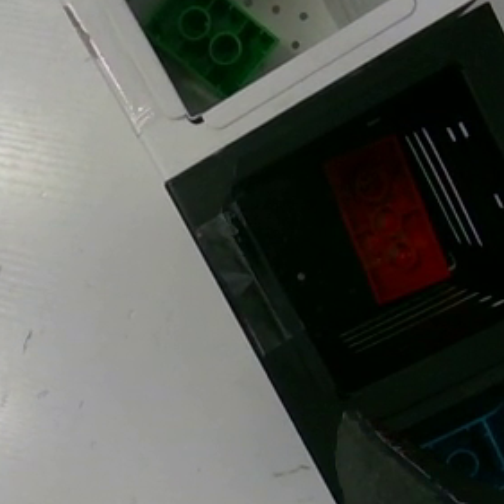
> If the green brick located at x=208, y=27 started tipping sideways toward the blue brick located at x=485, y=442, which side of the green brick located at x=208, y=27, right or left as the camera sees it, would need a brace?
right
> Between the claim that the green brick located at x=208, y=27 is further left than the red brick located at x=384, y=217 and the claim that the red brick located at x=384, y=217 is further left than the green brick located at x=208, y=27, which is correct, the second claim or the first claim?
the first claim
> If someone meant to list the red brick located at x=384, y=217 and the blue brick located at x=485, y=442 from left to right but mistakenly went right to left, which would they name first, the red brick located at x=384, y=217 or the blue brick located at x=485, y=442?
the blue brick
